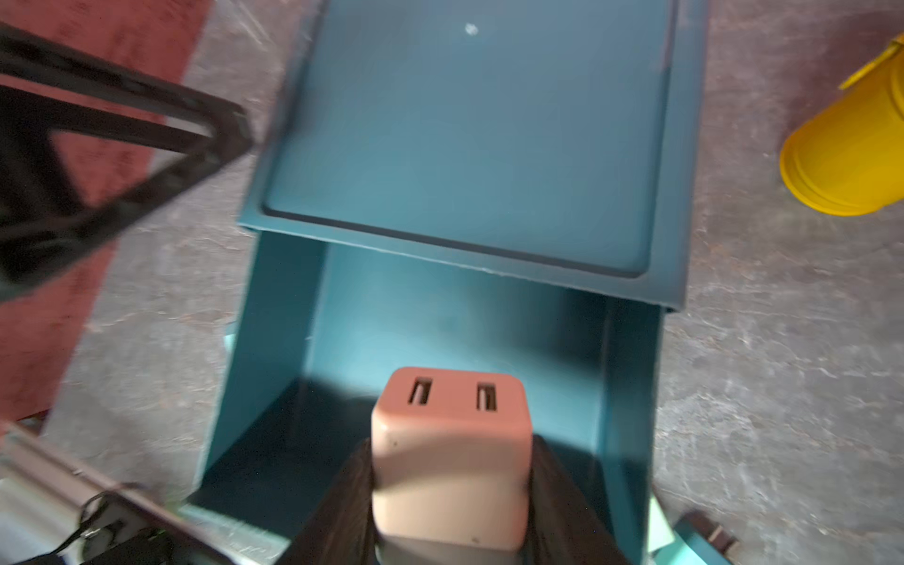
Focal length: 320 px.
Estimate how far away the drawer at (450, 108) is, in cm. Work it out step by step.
Actual span ≈ 17.9 cm
Opposite edges: (287, 78), (695, 155)
Apparent span = √((695 - 287)² + (155 - 78)²) = 415 px
Depth = focal length × actual span / apparent span = 320 × 17.9 / 415 = 13.8 cm
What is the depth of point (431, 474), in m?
0.074
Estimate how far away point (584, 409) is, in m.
0.167
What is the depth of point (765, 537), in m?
0.258
